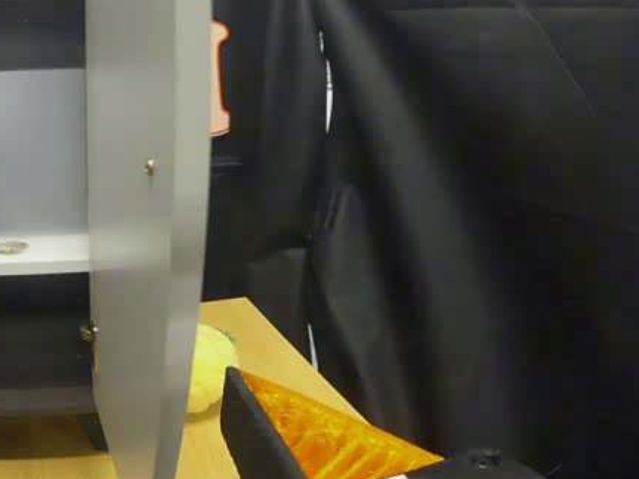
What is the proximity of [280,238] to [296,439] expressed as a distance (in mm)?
1080

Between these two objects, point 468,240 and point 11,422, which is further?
point 468,240

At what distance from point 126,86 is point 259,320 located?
0.80 metres

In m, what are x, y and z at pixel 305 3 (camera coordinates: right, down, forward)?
(0.017, -0.663, 1.084)

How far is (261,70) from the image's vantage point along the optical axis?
1.11 meters

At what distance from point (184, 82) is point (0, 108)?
0.56 meters

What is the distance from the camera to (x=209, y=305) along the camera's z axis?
1.02 metres

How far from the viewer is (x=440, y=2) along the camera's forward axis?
834 mm

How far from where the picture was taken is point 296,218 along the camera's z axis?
1183mm

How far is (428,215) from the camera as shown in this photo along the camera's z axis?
37.88 inches

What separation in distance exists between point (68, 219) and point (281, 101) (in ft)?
2.48

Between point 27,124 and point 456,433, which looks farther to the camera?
point 456,433

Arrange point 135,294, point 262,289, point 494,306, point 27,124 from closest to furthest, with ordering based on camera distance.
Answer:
point 135,294
point 27,124
point 494,306
point 262,289

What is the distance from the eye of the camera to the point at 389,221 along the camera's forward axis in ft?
3.40

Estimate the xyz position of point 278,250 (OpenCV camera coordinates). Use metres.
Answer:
(-0.103, 0.031, 1.203)

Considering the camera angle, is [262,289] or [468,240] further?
[262,289]

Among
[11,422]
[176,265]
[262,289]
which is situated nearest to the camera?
[176,265]

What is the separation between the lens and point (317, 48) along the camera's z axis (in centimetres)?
110.2

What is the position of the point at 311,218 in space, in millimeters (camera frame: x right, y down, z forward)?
(-20, -60, 1196)

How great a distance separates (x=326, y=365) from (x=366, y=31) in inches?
34.57

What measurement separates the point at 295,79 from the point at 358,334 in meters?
0.70

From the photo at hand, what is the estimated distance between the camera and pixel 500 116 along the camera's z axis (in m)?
0.81

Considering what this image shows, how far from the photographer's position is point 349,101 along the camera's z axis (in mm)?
1069
